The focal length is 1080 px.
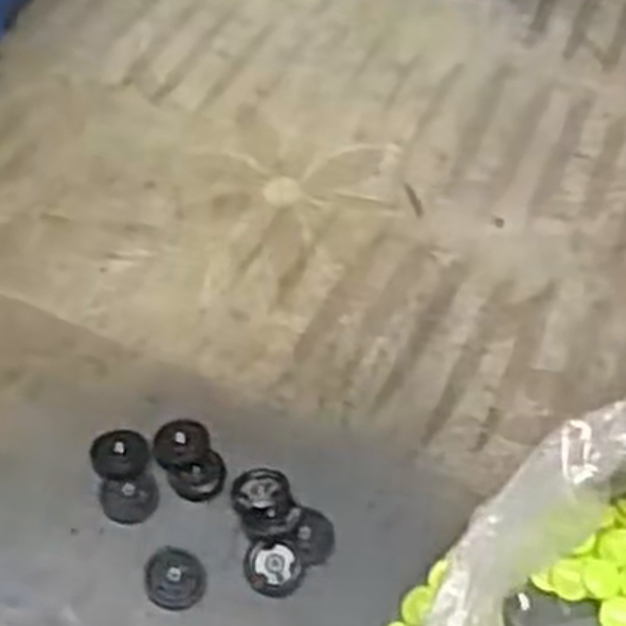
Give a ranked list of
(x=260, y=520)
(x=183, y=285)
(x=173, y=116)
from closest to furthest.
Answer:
(x=260, y=520) < (x=183, y=285) < (x=173, y=116)

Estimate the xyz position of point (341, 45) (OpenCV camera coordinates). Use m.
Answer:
(0.013, -0.127, 0.515)

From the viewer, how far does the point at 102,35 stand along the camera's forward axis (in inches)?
19.60

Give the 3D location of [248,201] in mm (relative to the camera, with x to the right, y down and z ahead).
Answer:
(-27, -47, 454)

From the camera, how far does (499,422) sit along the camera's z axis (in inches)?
16.11

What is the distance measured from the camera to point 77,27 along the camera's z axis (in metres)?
0.498

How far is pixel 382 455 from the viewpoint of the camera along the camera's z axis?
395mm

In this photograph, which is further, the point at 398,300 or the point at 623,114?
the point at 623,114

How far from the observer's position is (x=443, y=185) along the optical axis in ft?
1.556

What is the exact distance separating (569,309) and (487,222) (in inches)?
2.03

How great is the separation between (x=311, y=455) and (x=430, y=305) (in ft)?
0.276

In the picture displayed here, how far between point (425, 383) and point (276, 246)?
0.083 metres

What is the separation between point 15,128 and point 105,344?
0.390 feet

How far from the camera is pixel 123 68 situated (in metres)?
0.488

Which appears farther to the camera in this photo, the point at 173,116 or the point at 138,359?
the point at 173,116

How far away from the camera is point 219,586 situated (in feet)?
1.177

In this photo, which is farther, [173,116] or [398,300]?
[173,116]

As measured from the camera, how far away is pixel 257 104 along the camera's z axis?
1.589 feet

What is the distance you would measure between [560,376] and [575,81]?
6.44 inches

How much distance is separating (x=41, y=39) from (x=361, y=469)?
0.253m

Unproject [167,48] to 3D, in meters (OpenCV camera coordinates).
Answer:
(-0.068, -0.124, 0.500)

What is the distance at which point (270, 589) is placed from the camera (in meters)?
0.360

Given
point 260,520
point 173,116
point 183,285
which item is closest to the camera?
point 260,520
